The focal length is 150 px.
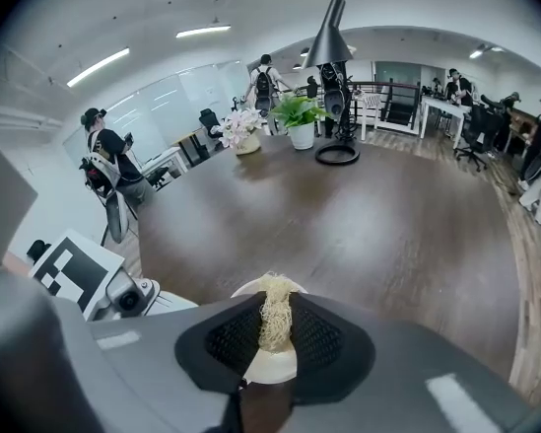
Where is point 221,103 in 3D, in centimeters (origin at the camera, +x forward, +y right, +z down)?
(368.8, -147.2, -329.2)

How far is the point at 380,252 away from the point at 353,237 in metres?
0.05

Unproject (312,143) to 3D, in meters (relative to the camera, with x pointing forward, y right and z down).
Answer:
(0.543, 0.164, -0.290)

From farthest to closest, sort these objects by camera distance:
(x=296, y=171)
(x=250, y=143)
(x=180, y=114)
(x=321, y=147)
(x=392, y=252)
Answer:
(x=180, y=114)
(x=250, y=143)
(x=321, y=147)
(x=296, y=171)
(x=392, y=252)

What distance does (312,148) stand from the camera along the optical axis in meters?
0.53

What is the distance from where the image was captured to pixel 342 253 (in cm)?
21.5

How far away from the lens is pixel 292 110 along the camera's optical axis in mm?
462

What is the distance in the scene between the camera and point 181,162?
71.89 inches

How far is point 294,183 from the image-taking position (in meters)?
0.39

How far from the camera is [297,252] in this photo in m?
0.24

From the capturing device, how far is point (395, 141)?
1941mm

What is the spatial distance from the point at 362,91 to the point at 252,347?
9.839 ft

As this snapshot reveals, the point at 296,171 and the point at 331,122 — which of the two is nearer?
the point at 296,171

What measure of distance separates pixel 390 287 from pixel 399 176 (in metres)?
0.31

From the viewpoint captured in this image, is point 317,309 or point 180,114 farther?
point 180,114

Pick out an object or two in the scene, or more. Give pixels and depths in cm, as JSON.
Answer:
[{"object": "scrubber", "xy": [275, 323], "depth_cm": 9.4}]

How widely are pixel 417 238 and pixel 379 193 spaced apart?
0.13 meters

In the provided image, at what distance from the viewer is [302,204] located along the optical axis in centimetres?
32.2
